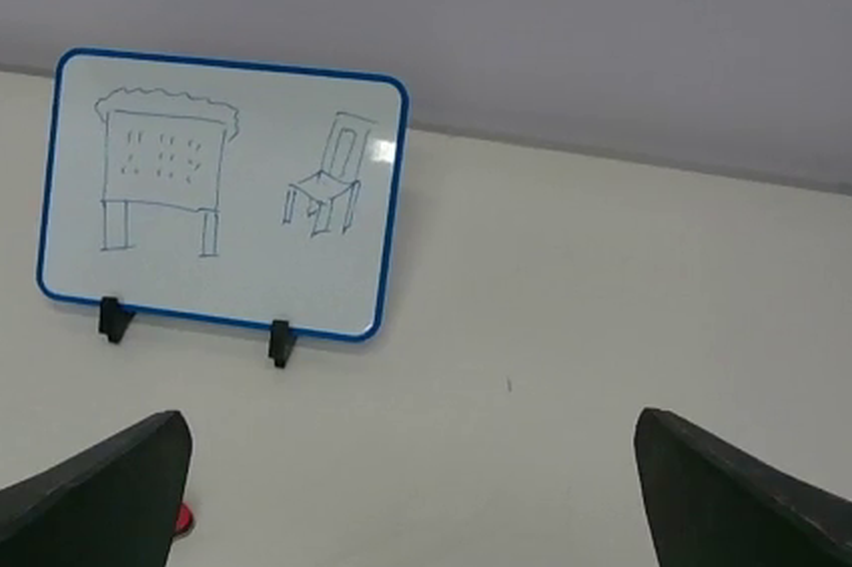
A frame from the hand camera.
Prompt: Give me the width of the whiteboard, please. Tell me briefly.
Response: The real-world width of the whiteboard is close to 209 millimetres.

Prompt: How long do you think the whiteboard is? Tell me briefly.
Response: The physical length of the whiteboard comes to roughly 297 millimetres.

